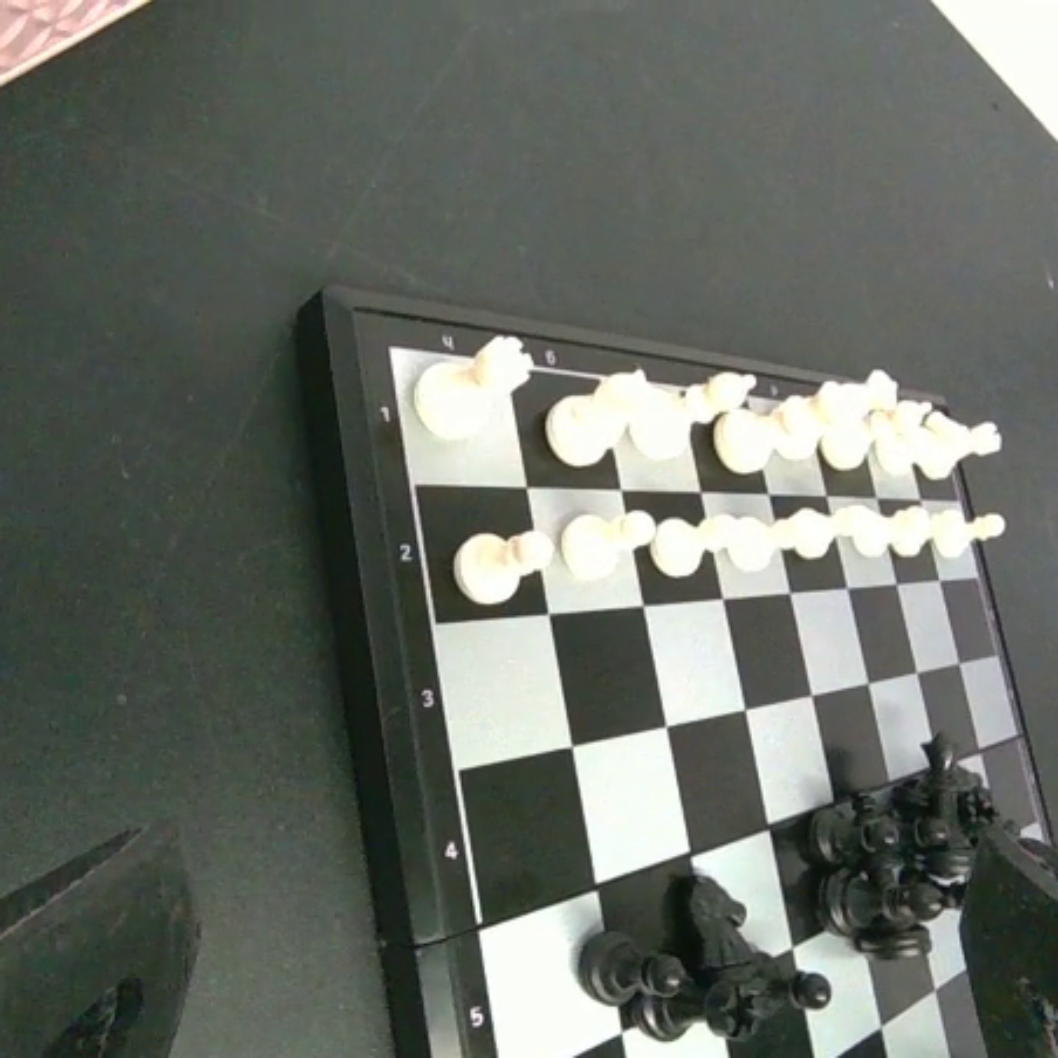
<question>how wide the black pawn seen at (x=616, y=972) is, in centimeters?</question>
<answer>1.3 cm</answer>
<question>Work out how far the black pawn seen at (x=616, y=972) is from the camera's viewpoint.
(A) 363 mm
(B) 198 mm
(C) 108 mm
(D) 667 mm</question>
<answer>(B)</answer>
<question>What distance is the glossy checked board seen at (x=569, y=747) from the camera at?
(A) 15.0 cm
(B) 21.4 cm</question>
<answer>(B)</answer>
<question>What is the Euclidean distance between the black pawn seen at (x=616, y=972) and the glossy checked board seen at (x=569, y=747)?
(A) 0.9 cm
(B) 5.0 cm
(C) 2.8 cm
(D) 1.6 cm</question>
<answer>(B)</answer>
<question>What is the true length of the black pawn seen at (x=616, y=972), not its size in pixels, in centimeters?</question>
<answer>2.1 cm</answer>
